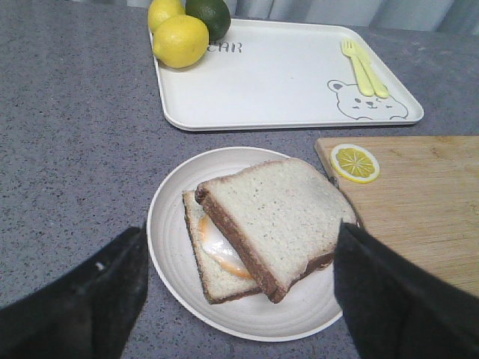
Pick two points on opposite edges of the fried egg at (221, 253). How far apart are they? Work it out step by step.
Physical span ≈ 5.7 cm
Endpoints: (199, 224), (240, 277)
Span in the image = √((240 - 199)² + (277 - 224)²) = 67 px
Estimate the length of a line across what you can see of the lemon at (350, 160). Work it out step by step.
Physical span ≈ 5.8 cm
Endpoints: (331, 151), (378, 174)
Span in the image = √((378 - 331)² + (174 - 151)²) = 52 px
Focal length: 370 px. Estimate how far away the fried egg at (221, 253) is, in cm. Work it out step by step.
Depth = focal length × physical span / span in the image = 370 × 5.7 / 67 = 31.5 cm
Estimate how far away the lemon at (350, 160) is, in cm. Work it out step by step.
Depth = focal length × physical span / span in the image = 370 × 5.8 / 52 = 41.3 cm
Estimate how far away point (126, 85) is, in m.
0.470
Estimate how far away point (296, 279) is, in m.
0.277
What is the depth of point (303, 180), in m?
0.359
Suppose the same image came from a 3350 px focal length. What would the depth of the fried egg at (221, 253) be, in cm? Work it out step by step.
Depth = focal length × physical span / span in the image = 3350 × 5.7 / 67 = 285.0 cm
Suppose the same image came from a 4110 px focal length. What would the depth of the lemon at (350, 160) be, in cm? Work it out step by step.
Depth = focal length × physical span / span in the image = 4110 × 5.8 / 52 = 458.4 cm
